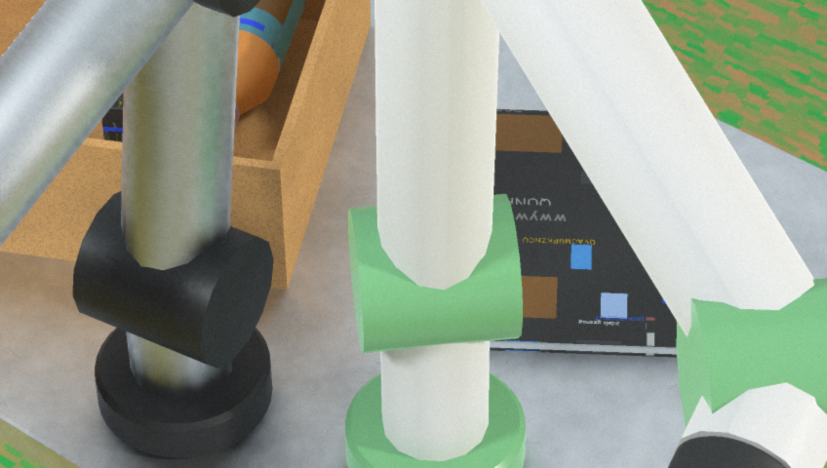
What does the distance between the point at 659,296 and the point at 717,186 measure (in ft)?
1.930

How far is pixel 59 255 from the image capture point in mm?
2071

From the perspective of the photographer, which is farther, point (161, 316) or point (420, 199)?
point (161, 316)

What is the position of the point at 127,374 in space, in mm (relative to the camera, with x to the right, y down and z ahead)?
(-197, 97, 1944)

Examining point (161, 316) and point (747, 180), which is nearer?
point (747, 180)

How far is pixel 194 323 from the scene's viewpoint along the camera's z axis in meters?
1.839

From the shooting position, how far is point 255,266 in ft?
6.172

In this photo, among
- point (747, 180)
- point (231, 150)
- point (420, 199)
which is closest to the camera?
point (747, 180)

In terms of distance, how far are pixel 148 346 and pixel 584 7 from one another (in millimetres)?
554

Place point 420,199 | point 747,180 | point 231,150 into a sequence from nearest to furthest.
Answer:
point 747,180, point 420,199, point 231,150

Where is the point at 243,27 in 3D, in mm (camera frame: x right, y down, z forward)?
(-127, -154, 2111)

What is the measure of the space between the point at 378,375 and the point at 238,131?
0.306 meters

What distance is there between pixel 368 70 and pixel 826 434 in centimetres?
86.3

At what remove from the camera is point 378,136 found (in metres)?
1.693

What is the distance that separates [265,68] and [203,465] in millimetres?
330

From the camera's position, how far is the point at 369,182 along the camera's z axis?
2127 mm

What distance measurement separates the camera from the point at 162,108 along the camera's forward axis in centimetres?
177.3

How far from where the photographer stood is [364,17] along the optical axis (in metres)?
2.222

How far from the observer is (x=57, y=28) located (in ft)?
5.526

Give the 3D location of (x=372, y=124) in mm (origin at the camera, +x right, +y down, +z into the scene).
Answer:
(-32, -84, 2173)

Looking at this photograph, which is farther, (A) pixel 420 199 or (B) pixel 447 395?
(B) pixel 447 395

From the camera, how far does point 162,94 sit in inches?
69.57

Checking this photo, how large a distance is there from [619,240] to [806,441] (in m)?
0.666
